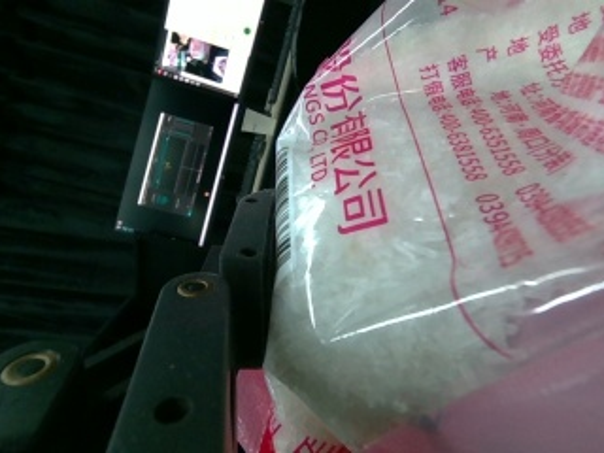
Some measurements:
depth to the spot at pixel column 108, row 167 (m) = 1.9
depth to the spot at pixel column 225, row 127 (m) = 1.5
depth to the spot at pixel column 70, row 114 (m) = 1.8
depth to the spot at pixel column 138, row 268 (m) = 1.7
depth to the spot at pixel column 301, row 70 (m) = 1.0
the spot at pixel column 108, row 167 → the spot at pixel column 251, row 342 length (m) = 2.0
